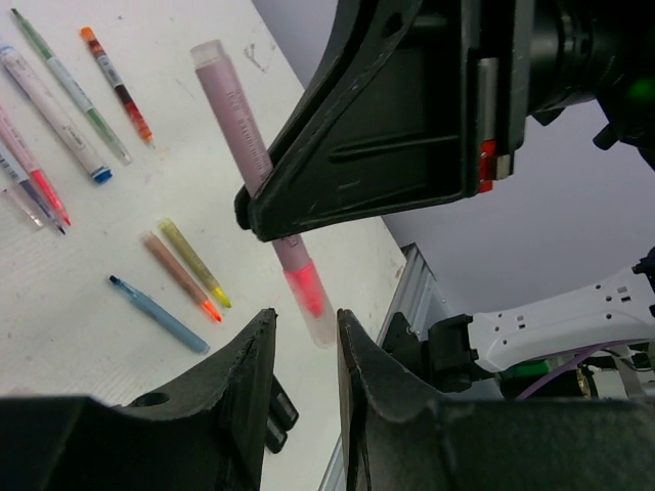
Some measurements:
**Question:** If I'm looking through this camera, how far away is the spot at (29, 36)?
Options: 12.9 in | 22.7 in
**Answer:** 12.9 in

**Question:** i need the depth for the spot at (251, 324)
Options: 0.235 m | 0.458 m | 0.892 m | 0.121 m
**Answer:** 0.121 m

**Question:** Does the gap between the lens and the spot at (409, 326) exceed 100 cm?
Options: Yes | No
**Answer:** No

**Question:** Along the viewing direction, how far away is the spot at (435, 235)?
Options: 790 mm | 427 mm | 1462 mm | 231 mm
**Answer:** 790 mm

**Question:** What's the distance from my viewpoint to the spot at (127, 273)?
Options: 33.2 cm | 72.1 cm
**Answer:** 33.2 cm

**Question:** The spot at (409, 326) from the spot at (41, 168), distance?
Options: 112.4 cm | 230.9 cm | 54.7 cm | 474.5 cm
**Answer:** 54.7 cm

